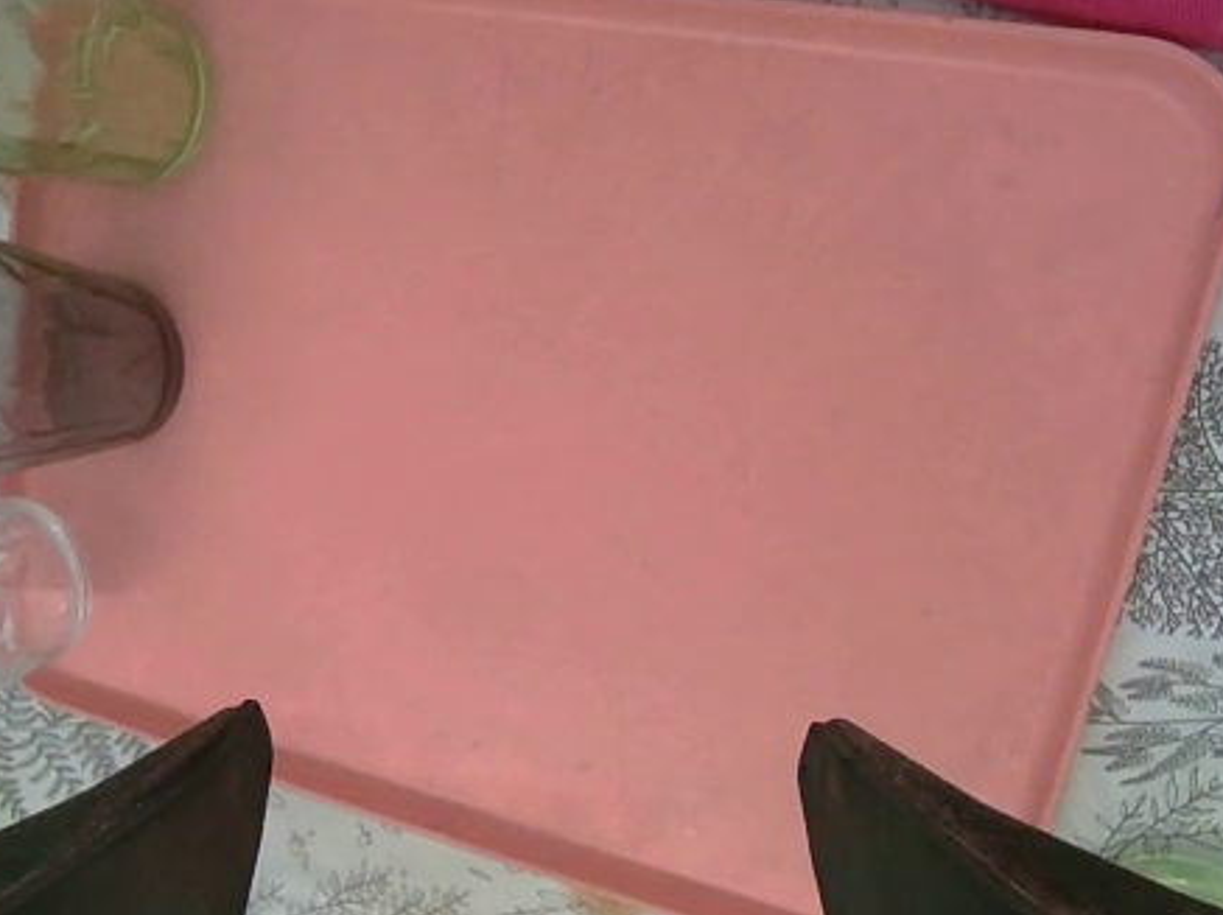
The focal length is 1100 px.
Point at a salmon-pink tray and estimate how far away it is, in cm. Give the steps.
Pixel: (687, 370)
Endpoints: (20, 198), (1137, 547)
Size in pixels = √((1137 − 20)² + (547 − 198)²) = 1170 px
Physical size ≈ 38.4 cm
Depth = focal length × physical size ÷ size in pixels = 1100 × 38.4 ÷ 1170 = 36.1 cm
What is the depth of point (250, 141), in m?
0.36
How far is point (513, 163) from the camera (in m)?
0.34
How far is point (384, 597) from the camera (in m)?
0.38
